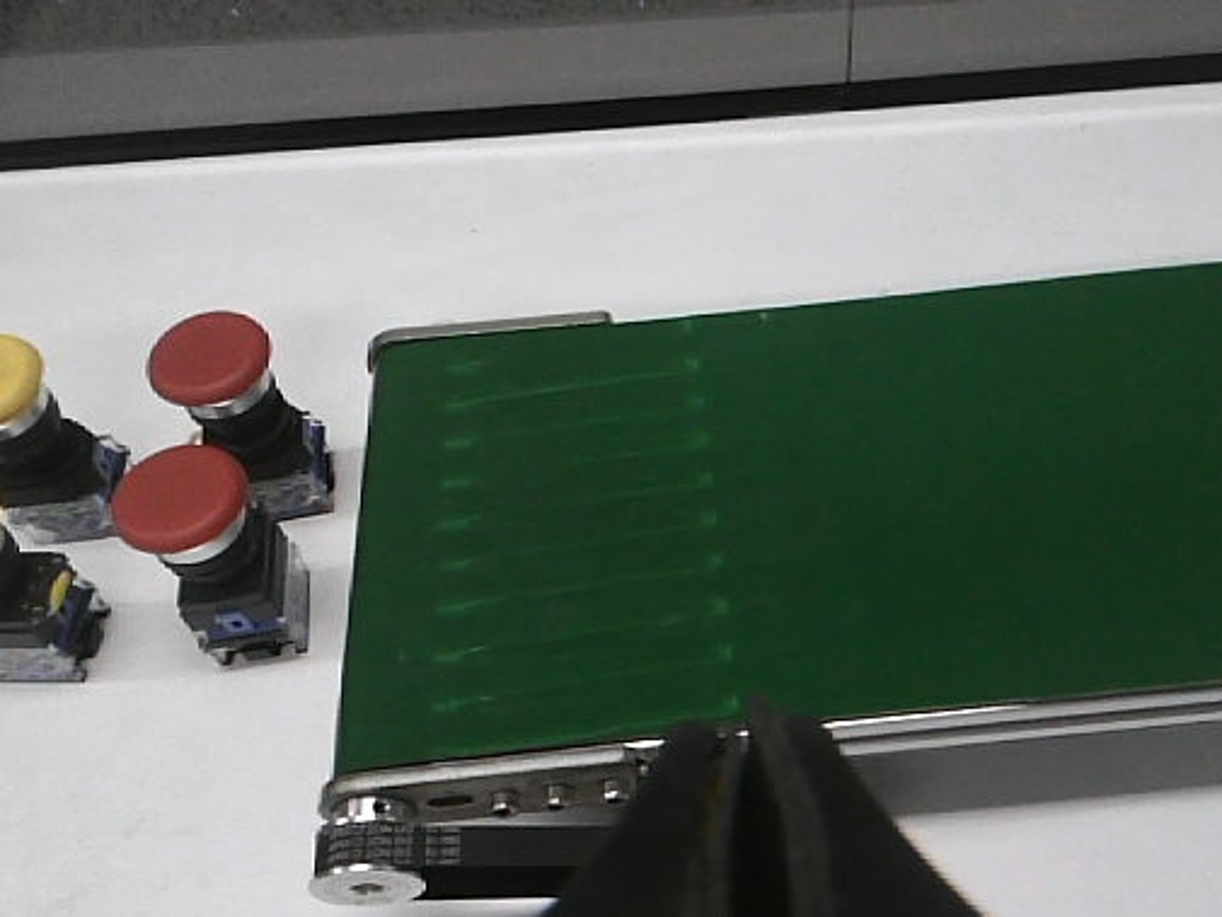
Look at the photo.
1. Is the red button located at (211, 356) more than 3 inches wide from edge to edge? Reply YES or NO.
NO
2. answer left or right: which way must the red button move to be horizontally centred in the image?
right
